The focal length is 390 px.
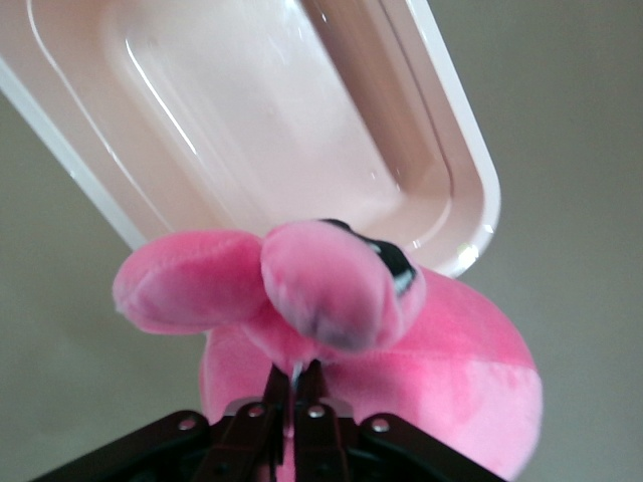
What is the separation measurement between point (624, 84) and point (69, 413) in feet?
2.353

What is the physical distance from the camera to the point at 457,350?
0.500 ft

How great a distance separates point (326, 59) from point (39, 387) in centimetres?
48.0

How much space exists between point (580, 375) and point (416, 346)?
1.640 ft

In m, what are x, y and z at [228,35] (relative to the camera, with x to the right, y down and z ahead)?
(-0.086, -0.187, 0.349)

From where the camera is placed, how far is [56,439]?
0.468 m

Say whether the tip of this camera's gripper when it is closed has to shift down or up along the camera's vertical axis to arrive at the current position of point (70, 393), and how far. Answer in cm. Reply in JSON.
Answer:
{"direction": "down", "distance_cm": 11.7}

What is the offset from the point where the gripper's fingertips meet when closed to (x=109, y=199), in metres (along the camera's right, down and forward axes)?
(-0.136, -0.089, 0.099)

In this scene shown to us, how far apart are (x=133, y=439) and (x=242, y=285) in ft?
0.185

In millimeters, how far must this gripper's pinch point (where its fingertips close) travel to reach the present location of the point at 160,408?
385

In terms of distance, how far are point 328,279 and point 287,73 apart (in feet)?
0.944

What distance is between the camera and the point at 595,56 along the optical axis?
1.269ft

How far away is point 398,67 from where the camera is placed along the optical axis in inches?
14.29

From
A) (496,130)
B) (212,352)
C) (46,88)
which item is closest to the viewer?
(212,352)

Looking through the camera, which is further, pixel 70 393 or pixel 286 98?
pixel 70 393

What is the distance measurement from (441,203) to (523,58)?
177mm

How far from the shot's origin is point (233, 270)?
13.8 centimetres

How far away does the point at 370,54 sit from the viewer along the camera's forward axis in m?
0.363

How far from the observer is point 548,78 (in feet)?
1.278

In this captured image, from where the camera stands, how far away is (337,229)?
160mm

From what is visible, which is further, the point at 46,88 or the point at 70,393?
the point at 70,393

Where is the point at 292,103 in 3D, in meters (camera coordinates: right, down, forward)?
(-0.030, -0.133, 0.372)

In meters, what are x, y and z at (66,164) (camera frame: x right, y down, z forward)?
(-0.160, -0.049, 0.239)

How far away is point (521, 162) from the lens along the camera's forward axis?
415 millimetres

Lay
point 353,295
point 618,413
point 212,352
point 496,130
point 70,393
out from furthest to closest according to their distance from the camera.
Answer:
point 618,413, point 70,393, point 496,130, point 212,352, point 353,295

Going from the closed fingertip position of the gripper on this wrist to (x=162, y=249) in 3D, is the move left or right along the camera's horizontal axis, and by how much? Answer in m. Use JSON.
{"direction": "left", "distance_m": 0.048}

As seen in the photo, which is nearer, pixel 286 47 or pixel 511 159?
pixel 286 47
